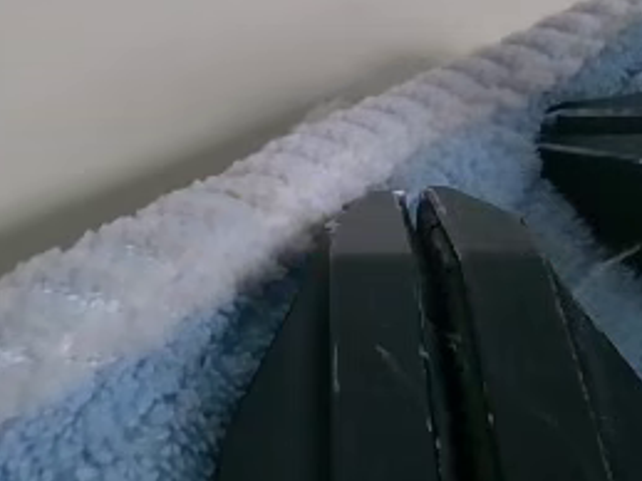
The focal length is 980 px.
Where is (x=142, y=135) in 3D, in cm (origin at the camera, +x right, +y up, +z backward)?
(-2.3, 1.4, -12.4)

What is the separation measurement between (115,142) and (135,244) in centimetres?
3.6

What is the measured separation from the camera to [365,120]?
0.117 metres

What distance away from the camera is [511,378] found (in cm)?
6.8

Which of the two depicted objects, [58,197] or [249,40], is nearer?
[58,197]

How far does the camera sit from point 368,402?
6.7 cm

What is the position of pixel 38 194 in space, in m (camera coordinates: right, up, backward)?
(-0.032, 0.005, -0.111)

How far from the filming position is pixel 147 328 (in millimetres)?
81

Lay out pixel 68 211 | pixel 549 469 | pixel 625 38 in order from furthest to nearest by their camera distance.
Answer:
pixel 625 38
pixel 68 211
pixel 549 469

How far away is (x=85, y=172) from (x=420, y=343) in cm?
5.8

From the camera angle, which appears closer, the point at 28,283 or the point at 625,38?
the point at 28,283

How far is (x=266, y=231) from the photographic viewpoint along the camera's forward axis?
0.095 metres

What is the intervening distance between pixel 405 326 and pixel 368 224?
1.9cm

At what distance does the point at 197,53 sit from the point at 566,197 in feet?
0.183

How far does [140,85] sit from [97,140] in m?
0.013

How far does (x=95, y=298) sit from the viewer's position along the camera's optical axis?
8.1 cm

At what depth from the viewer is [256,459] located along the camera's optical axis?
67 millimetres

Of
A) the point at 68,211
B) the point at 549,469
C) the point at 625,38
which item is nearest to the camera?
the point at 549,469

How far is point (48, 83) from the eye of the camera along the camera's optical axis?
12.4 centimetres

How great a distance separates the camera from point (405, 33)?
0.552 feet

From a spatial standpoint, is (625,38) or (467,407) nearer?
(467,407)

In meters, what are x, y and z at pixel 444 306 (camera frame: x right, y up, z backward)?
(0.010, -0.005, -0.079)

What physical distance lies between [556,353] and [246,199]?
0.127 ft
